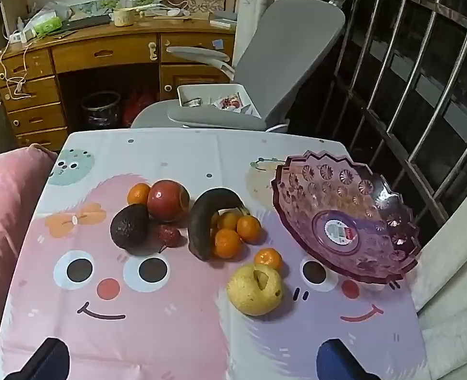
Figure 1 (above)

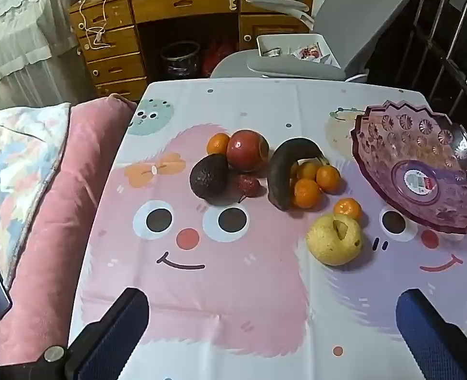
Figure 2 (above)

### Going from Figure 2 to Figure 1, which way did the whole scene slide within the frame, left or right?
Left

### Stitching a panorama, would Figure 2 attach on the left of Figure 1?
Yes

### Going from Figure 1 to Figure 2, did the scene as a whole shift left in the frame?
No

